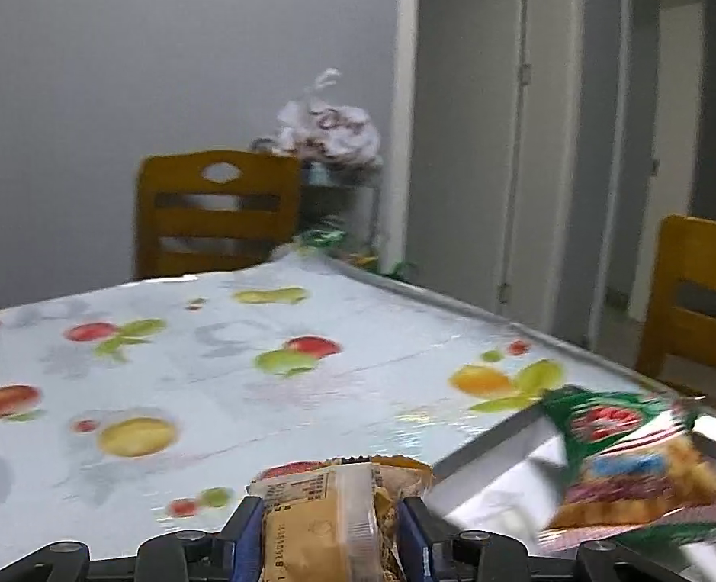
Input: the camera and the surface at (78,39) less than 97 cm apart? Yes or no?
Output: No
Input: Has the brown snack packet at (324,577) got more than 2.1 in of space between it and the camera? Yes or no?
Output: Yes
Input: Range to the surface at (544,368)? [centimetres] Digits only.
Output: 47.7
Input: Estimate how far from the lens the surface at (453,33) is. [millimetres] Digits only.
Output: 2607
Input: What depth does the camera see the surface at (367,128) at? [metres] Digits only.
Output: 1.503
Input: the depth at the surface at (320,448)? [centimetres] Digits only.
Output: 36.4
